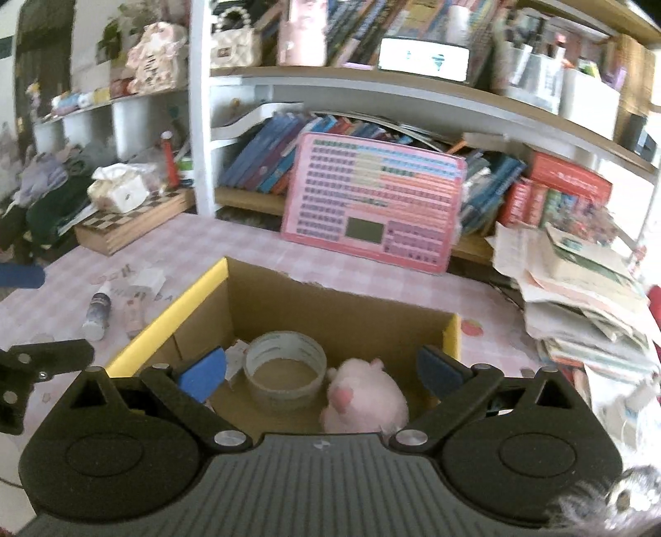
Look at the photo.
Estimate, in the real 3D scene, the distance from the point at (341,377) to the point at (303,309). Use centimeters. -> about 7.9 cm
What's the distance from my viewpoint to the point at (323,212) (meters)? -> about 0.570 m
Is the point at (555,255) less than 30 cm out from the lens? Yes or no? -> no
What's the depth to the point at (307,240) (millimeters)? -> about 585 mm
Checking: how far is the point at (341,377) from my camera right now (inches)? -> about 10.6 in
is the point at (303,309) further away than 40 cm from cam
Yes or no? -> no
